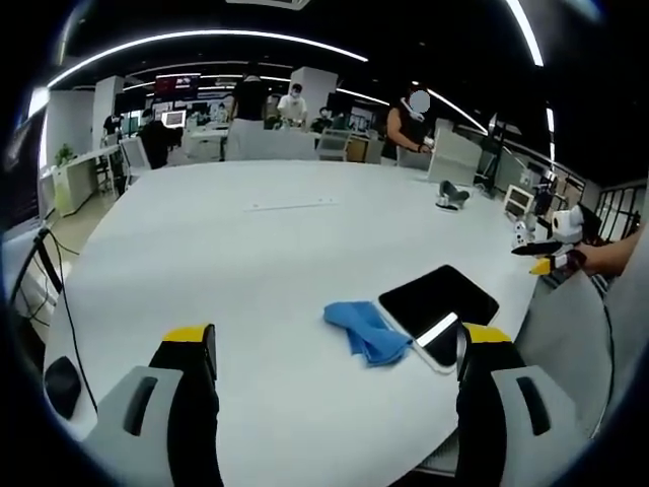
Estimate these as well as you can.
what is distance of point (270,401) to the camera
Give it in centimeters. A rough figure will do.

Roughly 17 centimeters from the viewpoint.

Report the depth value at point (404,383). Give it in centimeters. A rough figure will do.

Its depth is about 21 centimeters.

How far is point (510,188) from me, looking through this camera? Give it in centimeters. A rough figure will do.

The depth is 102 centimeters.

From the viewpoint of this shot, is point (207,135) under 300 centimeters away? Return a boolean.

True

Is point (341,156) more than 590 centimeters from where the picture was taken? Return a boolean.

False

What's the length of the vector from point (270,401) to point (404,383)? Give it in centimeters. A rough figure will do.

Just about 16 centimeters.

